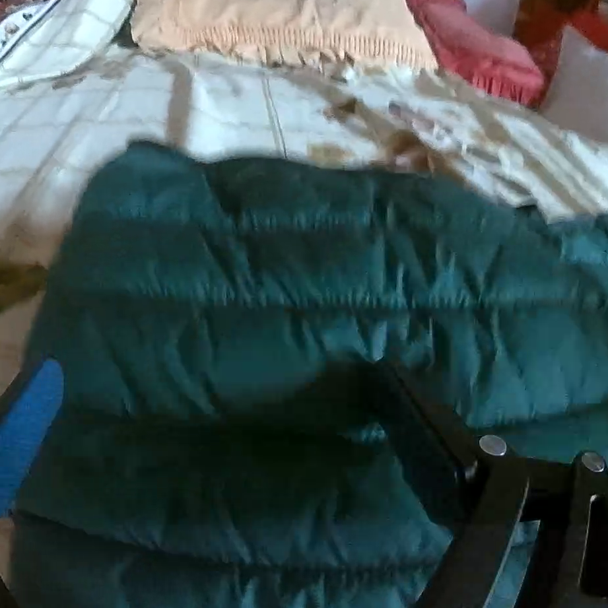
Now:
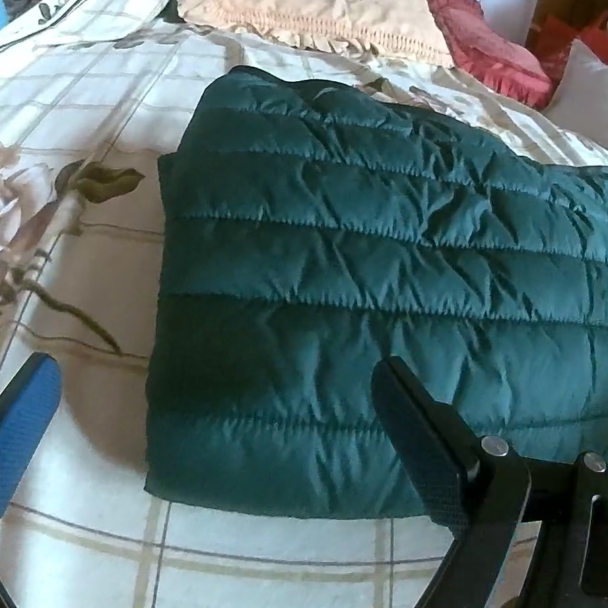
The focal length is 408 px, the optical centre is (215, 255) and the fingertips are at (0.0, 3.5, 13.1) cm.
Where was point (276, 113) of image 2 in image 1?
[171, 219]
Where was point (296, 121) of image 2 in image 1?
[193, 235]
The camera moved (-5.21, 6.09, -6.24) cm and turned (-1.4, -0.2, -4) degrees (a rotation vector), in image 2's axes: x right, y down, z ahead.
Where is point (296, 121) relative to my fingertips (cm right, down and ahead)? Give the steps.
Match in image 1: (193, 235)
Lens distortion: small
Without the rotation = (193, 235) rotated by (1.4, 0.2, 4) degrees = (196, 224)
Parallax in y = 224 - 121 = 103 px
Pixels from centre = 224 - 255 = -31 px
Depth = (focal length · move down - pixels from centre · move ahead) / parallax = (408 · 6.09 - (-31) · (-6.24)) / 103 = (2484.72 - 193.44) / 103 = 2291.28 / 103 = 22.2 cm
Right of the camera ≈ 4.6 cm
Down from the camera ≈ -7.7 cm
From the fingertips = (right, down, depth) - fingertips = (4.6, -7.7, 22.2) - (0.0, 3.5, 13.1) = (4.6, -11.2, 9.1) cm
Would closing now pinch that exact spot? no
